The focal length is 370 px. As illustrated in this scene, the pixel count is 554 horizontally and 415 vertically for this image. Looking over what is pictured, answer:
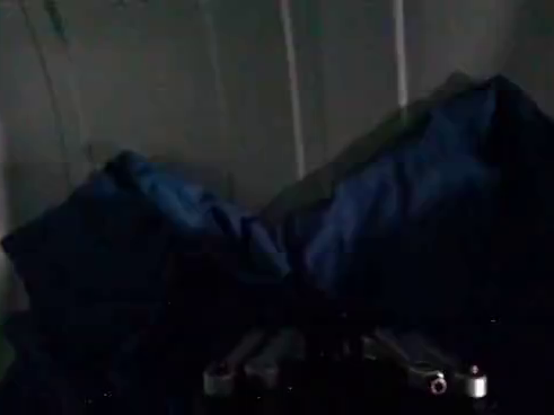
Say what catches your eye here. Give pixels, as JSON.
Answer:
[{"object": "dark blue clothes", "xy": [402, 227]}]

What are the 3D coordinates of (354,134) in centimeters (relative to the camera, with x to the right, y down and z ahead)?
(4.9, -4.6, 23.2)

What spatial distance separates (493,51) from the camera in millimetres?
196

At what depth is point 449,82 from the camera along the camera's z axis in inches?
8.23

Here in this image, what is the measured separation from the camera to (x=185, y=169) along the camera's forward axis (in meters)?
0.267

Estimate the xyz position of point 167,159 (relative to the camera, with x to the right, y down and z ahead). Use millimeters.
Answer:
(-76, -34, 270)

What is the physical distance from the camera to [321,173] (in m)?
0.241

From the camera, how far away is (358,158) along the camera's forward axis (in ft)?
0.767

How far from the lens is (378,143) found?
0.229 m

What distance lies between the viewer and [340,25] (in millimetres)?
212

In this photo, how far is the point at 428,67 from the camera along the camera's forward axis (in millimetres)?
207
